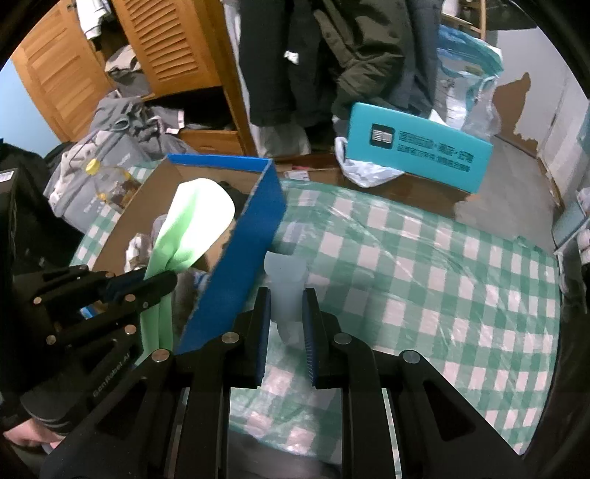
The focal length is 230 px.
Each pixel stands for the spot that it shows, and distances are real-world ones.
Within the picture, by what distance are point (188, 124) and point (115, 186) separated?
0.729 meters

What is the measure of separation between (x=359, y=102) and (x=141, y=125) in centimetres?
86.8

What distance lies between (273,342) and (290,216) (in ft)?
0.642

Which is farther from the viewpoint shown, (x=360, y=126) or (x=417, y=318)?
(x=360, y=126)

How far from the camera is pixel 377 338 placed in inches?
10.47

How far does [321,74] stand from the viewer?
44.0 cm

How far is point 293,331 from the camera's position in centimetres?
12.1

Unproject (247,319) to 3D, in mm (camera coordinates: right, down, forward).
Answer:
(-16, 35, 94)

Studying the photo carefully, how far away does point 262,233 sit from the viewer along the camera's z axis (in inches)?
12.10

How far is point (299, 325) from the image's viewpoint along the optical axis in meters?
0.122

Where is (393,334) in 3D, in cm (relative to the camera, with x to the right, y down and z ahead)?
(14.7, 13.1, 26.5)

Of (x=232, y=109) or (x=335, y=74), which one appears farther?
(x=232, y=109)

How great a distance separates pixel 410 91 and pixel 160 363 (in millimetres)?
562

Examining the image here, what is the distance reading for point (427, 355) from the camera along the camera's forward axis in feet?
0.787

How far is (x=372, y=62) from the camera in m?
0.317

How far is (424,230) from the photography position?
12.41 inches

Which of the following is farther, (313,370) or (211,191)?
(211,191)

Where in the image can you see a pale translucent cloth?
[286, 280]
